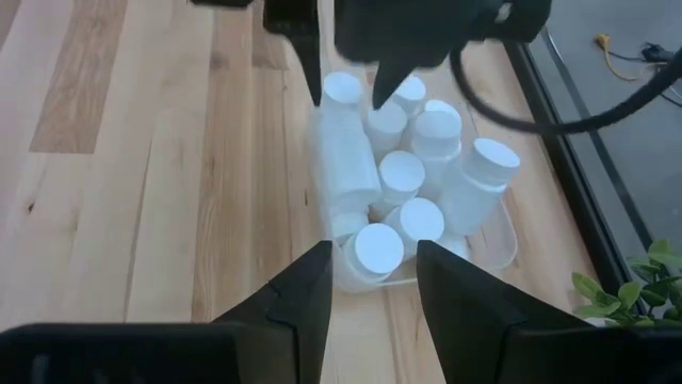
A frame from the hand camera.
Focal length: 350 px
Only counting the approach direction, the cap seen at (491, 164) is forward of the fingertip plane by 15 cm.
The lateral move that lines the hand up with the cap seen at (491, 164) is 10 cm right.
